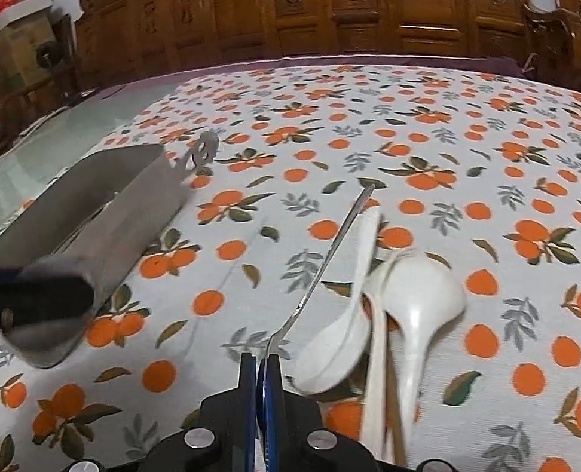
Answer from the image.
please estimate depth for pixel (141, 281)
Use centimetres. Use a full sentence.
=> Measured from the camera, pixel (141, 281) is 25.1 centimetres away.
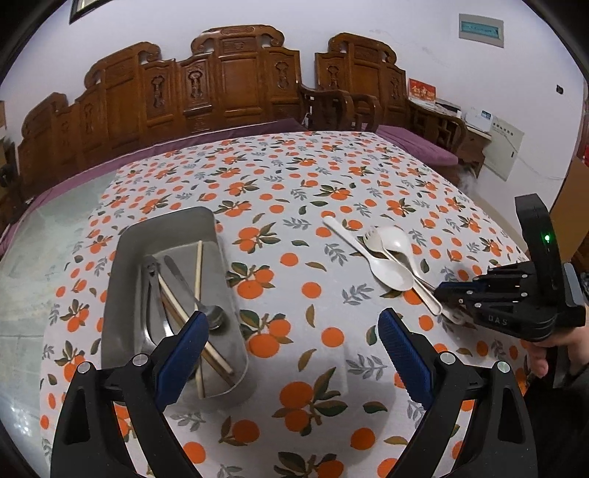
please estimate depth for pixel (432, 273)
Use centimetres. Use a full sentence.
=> Measured from the camera, pixel (432, 273) is 25.4 centimetres away.
